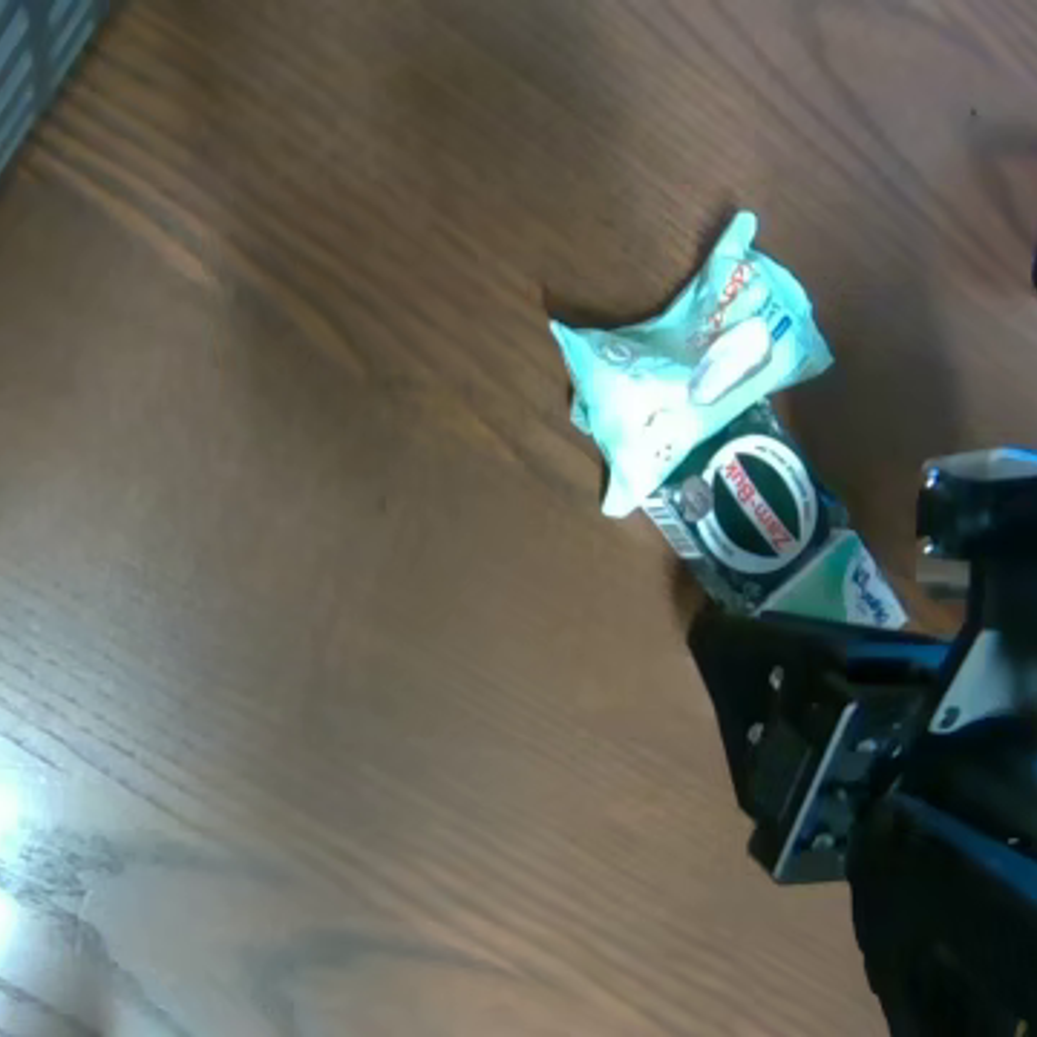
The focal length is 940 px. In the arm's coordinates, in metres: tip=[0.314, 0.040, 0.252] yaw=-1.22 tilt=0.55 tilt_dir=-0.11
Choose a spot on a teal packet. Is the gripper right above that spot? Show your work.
Teal packet: at (669, 373)
Where the gripper would land: (203, 631)
Offset right in the picture: about 0.166 m
Offset up in the picture: about 0.100 m
Picture right, in the arm's axes = (cos(yaw), sin(yaw)) = (cos(-1.22), sin(-1.22)) = (0.344, -0.939)
Picture up, in the arm's axes = (-sin(yaw), cos(yaw)) = (0.939, 0.344)
Move = offset right * picture right + offset up * picture up = 0.166 * (0.344, -0.939) + 0.100 * (0.939, 0.344) = (0.151, -0.121) m
New position = tip + move = (0.314, 0.040) + (0.151, -0.121) = (0.465, -0.081) m
Length of the move = sqrt(0.151^2 + (-0.121)^2) = 0.193 m
Lined up (within 0.02 m)? 0.193 >= 0.02, so no
